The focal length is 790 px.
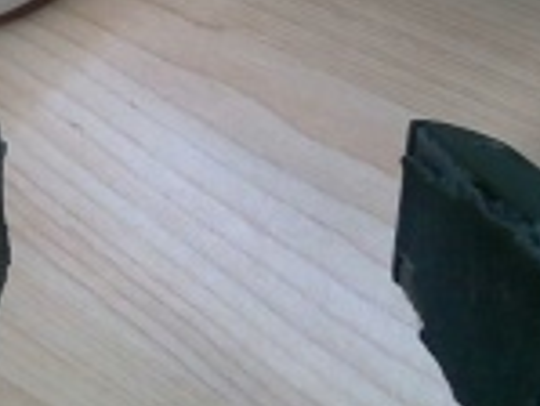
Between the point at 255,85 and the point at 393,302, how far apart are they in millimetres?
70

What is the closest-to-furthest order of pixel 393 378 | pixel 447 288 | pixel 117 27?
1. pixel 447 288
2. pixel 393 378
3. pixel 117 27

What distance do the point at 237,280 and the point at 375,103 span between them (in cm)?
5.9

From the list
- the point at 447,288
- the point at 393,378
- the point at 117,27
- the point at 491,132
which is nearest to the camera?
the point at 447,288

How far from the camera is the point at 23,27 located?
0.237 meters

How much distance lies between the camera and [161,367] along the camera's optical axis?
18.6cm

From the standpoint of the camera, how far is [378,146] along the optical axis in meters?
0.205

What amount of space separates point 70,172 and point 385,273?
0.285 feet

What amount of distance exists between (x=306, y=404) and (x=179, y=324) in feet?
0.112

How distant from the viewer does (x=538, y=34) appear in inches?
8.43

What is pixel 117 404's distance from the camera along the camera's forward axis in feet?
0.600

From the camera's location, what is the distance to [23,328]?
0.193 meters

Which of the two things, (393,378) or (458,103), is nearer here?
(393,378)

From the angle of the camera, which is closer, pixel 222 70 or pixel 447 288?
pixel 447 288

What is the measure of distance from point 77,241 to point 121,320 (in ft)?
0.084

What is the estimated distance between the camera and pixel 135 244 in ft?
0.656

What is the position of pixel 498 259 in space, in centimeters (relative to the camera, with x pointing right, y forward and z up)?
(2.2, 8.4, -0.5)

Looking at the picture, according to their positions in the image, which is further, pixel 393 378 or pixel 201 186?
pixel 201 186

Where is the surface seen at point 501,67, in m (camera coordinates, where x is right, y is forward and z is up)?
(0.058, 0.211, 0.035)

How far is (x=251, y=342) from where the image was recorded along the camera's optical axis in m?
0.186

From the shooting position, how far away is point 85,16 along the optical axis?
236mm

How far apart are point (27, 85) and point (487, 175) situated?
0.171 m

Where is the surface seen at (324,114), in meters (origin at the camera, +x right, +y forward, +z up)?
(0.014, 0.211, 0.024)
